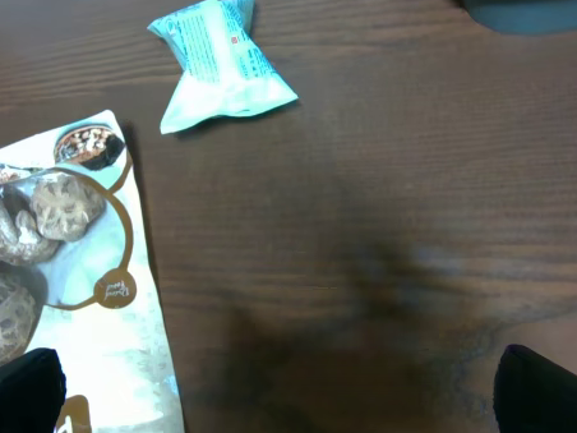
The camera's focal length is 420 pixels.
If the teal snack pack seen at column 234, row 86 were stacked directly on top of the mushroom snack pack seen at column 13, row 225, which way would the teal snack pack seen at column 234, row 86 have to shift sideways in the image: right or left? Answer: Left
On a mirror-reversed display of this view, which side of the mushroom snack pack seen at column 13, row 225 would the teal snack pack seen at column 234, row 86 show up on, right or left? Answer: Left
